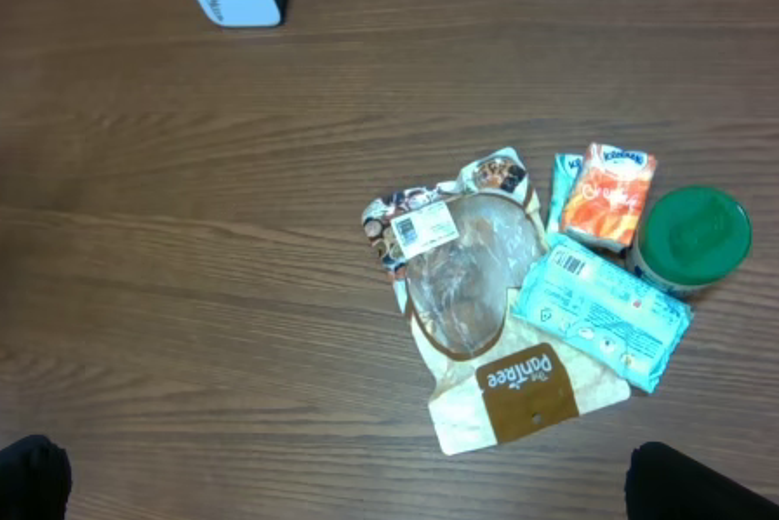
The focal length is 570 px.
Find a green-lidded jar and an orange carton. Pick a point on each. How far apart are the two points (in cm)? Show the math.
Green-lidded jar: pixel (694, 240), depth ≈ 37.8 cm
Orange carton: pixel (604, 206), depth ≈ 43.1 cm
Gap across the image ≈ 4.8 cm
Depth gap = 43.1 − 37.8 = 5.3 cm
Total distance = √(gap across the image² + depth gap²) = √(4.8² + 5.3²) = 7.2 cm
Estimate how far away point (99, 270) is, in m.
0.607
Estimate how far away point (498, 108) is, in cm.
52.5
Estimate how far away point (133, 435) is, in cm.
55.2
